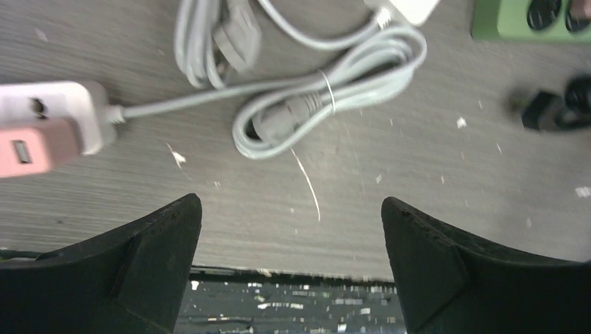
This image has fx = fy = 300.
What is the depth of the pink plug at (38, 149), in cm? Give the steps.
Real size ~ 2.8 cm
Opposite edges: (35, 121), (41, 173)
Size in pixels = sqrt((41 - 35)**2 + (173 - 121)**2) = 52 px
Distance = focal length * real size / size in pixels = 300 * 2.8 / 52 = 16.2 cm
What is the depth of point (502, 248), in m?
0.085
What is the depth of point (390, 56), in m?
0.265
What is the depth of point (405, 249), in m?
0.119
